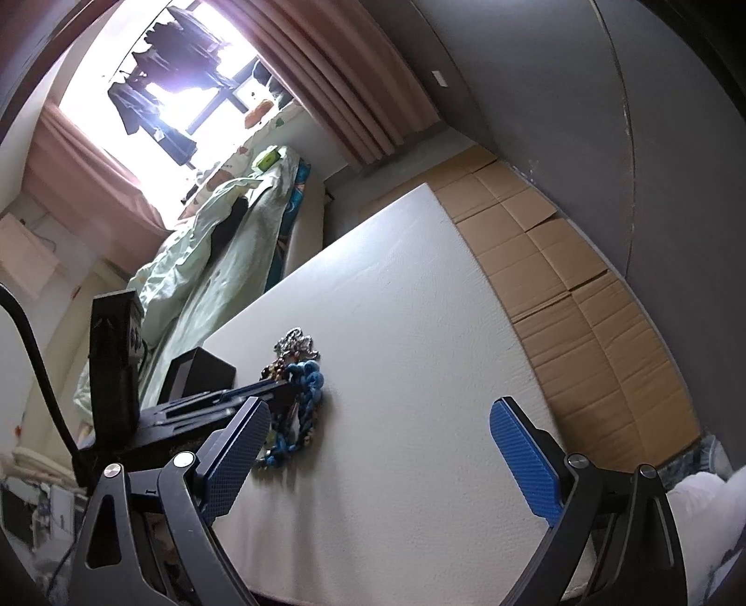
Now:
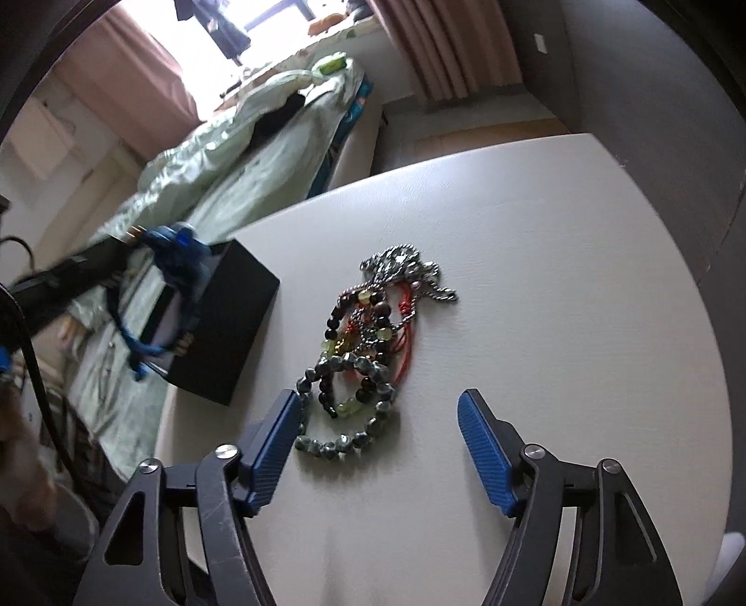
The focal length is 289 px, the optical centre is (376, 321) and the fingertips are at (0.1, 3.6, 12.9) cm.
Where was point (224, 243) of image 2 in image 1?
[194, 350]
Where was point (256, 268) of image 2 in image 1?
[217, 364]
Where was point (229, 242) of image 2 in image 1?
[196, 349]
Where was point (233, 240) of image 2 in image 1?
[198, 349]
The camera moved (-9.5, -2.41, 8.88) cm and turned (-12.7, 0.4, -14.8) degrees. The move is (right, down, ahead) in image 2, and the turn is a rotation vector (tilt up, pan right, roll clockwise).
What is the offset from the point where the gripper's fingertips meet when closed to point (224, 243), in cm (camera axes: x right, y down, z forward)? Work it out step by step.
Same point in image 1: (194, 350)
Lens distortion: too large to triangulate
Estimated depth ≈ 19.9 cm
Right of the camera ≈ -12.1 cm
Down from the camera ≈ -6.2 cm
From the fingertips = (right, down, depth) − fingertips = (-12.1, -6.2, 19.9) − (0.1, 3.6, 12.9) = (-12.2, -9.8, 7.0) cm
Is that point where the fingertips would close? no
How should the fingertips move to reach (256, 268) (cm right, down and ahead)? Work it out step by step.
Same point in image 1: (217, 364)
Lens distortion: too large to triangulate
Estimated depth ≈ 21.2 cm
Right of the camera ≈ -9.6 cm
Down from the camera ≈ -4.2 cm
From the fingertips = (right, down, depth) − fingertips = (-9.6, -4.2, 21.2) − (0.1, 3.6, 12.9) = (-9.7, -7.8, 8.3) cm
Is that point where the fingertips would close? no
